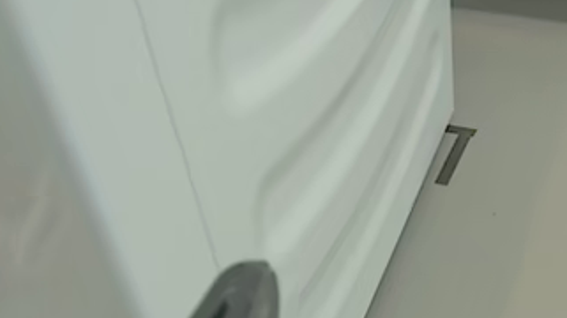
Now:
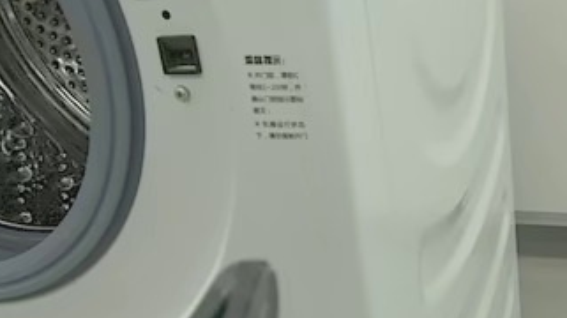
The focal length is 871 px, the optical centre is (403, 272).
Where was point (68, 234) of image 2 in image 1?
out of view
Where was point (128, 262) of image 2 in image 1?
out of view
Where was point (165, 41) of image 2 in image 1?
out of view
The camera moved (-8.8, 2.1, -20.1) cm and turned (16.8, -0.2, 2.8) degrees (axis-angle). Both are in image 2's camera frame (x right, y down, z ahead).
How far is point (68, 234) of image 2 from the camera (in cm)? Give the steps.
Match in image 1: out of view, so can't triangulate
Estimated depth ≈ 51.6 cm
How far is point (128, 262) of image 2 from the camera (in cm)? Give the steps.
Match in image 1: out of view, so can't triangulate
Estimated depth ≈ 52.3 cm
